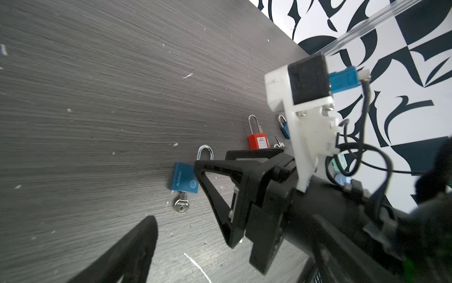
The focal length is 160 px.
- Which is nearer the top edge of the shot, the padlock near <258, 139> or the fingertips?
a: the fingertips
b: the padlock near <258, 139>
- b
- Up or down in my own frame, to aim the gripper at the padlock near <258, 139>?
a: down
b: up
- a
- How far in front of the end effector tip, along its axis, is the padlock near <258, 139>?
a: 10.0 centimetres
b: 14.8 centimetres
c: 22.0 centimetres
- c
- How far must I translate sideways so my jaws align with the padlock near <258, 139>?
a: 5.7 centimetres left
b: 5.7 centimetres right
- b
